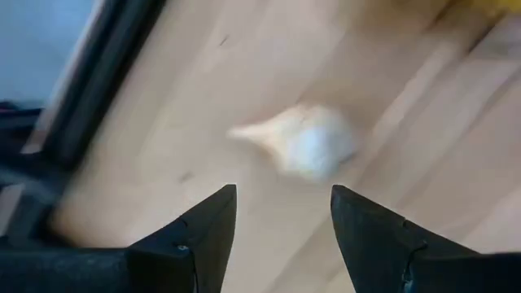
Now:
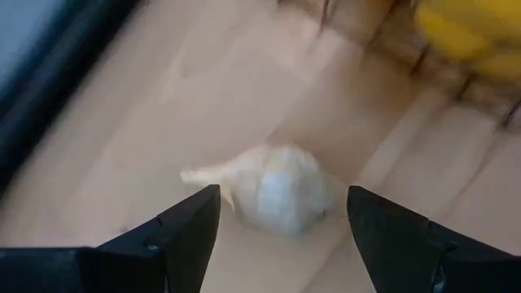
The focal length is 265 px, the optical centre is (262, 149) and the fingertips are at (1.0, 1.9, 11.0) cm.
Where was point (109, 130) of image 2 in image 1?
[165, 96]
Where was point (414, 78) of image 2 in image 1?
[436, 24]
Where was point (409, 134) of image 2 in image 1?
[425, 83]
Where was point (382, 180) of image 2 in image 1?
[397, 126]
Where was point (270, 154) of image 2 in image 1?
[303, 116]
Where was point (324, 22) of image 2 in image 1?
out of view
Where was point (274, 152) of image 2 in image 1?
[307, 115]
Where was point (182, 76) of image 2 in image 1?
[221, 47]
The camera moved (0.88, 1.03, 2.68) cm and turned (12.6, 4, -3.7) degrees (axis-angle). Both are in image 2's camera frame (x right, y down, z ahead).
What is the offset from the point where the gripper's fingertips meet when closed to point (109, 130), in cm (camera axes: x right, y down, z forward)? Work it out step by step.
Same point in image 1: (165, 96)
Lens distortion: small
Without the rotation = (165, 96) rotated by (-12.6, -4, 3.7) degrees = (148, 148)
Parallax in x = 148 - 109 = 39 px
Pixels from centre = 148 - 262 = -114 px
Depth = (focal length × move right - pixels from centre × move ahead) / parallax = (265 × 0.88 - (-114) × 2.68) / 39 = (233.2 - (-305.52)) / 39 = 538.72 / 39 = 13.8 cm
Right of the camera = (x - centre x) × depth / focal length = (109 - 262) × 13.8 / 265 = -8.0 cm
Down from the camera = (y - centre y) × depth / focal length = (130 - 149) × 13.8 / 265 = -1.0 cm
Offset = (right, down, depth) - fingertips = (-8.0, -1.0, 13.8) - (1.0, 1.9, 11.0) = (-9.0, -2.9, 2.8) cm
Would closing now pinch that exact spot? no
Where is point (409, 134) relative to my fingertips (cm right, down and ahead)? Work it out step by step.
Same point in image 1: (425, 83)
Lens distortion: small
Without the rotation = (425, 83) rotated by (-12.6, -4, 3.7) degrees = (399, 153)
Parallax in y = 153 - 134 = 19 px
Pixels from centre = 153 - 149 = 4 px
Depth = (focal length × move down - pixels from centre × move ahead) / parallax = (265 × 1.03 - 4 × 2.68) / 19 = (272.95 - 10.72) / 19 = 262.23 / 19 = 13.8 cm
Right of the camera = (x - centre x) × depth / focal length = (409 - 262) × 13.8 / 265 = 7.7 cm
Down from the camera = (y - centre y) × depth / focal length = (134 - 149) × 13.8 / 265 = -0.8 cm
Offset = (right, down, depth) - fingertips = (7.7, -0.8, 13.8) - (1.0, 1.9, 11.0) = (6.7, -2.7, 2.8) cm
Would closing now pinch that exact spot? no
